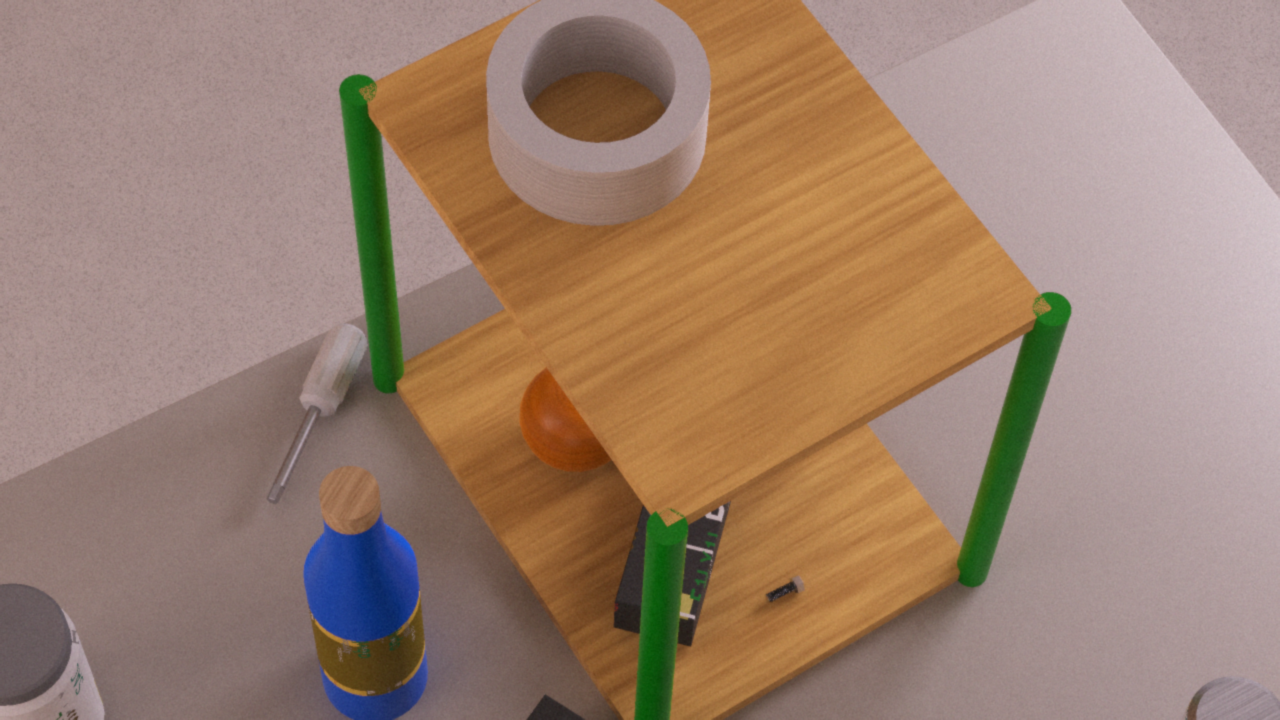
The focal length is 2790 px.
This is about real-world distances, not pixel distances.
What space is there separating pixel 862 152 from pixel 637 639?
13.48 inches

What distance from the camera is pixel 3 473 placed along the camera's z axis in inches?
106.27

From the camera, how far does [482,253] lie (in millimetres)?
1376

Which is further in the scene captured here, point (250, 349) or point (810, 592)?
point (250, 349)

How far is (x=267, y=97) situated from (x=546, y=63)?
5.113ft

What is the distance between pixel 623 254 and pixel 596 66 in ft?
0.363

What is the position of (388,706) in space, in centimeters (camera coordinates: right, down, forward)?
(-14.1, 19.4, 156.2)

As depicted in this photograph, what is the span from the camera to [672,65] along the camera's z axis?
137.9cm

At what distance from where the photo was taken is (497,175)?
4.588 ft

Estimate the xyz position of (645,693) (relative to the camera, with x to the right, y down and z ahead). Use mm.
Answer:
(3, 174, 1461)

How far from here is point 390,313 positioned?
160.3 centimetres

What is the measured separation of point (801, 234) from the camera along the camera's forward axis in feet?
4.547

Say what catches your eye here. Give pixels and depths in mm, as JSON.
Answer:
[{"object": "bottle", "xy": [364, 603], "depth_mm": 1449}]

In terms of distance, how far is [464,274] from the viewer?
1.725 metres

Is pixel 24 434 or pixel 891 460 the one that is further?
pixel 24 434

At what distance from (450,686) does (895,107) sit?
1.596ft

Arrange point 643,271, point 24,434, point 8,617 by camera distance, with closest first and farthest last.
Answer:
1. point 643,271
2. point 8,617
3. point 24,434

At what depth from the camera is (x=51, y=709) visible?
1.480 metres
